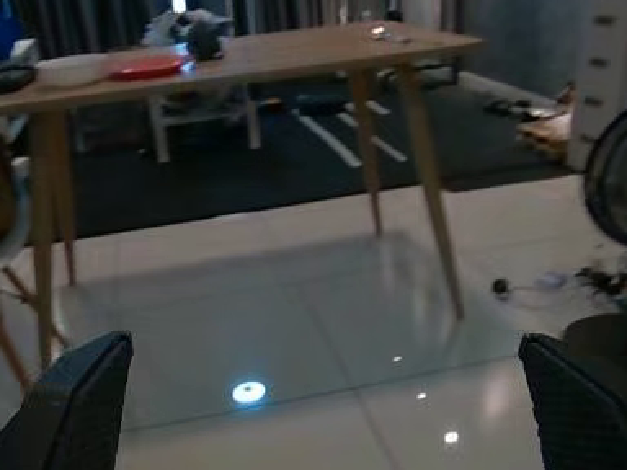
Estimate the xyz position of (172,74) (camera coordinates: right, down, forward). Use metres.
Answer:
(-0.316, -0.359, 1.476)

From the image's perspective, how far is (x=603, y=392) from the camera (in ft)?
0.283

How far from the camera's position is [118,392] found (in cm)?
10.5

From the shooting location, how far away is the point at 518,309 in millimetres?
1874

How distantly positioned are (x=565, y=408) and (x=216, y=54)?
5.308 ft

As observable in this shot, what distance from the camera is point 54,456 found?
2.89 inches

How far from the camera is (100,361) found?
0.303 ft

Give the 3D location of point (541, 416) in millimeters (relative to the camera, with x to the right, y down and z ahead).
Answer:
(37, 30, 109)

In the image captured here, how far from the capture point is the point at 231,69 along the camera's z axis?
1463mm

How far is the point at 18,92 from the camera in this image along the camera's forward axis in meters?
1.422

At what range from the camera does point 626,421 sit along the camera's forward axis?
8.2cm

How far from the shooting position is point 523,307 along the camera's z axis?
1.882 meters

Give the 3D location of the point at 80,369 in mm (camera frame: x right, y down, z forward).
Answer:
(-32, 19, 88)
